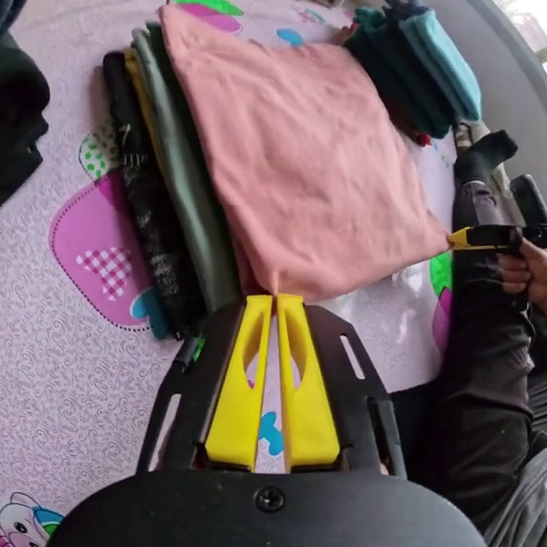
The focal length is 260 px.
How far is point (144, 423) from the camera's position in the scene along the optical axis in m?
0.21

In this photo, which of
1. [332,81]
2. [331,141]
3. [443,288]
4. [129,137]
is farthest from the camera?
[443,288]

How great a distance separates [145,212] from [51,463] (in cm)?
26.8

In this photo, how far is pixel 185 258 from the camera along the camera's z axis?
0.24 m

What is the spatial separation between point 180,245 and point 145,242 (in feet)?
0.11

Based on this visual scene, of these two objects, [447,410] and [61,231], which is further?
[447,410]

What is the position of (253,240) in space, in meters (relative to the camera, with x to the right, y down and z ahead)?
(-0.016, -0.027, 0.216)

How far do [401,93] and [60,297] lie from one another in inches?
29.25

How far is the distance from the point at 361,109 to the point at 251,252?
326mm

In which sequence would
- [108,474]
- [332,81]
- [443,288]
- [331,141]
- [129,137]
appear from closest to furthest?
1. [108,474]
2. [129,137]
3. [331,141]
4. [332,81]
5. [443,288]

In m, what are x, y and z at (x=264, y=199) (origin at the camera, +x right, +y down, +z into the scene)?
(-0.008, -0.068, 0.234)

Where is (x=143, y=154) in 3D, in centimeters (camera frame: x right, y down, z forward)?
(-13.2, -12.6, 23.8)

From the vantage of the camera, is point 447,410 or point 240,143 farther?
point 447,410

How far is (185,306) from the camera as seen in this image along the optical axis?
231 mm

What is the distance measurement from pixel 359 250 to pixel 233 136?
0.17 meters

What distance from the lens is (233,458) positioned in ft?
0.19

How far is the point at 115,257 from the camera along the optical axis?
228 mm

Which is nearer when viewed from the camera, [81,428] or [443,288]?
[81,428]

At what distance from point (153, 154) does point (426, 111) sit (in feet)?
2.05

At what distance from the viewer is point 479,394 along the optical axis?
0.32 meters

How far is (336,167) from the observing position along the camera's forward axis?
0.28 meters

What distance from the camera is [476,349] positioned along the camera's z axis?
1.258ft

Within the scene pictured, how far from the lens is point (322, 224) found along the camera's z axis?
25.6 centimetres
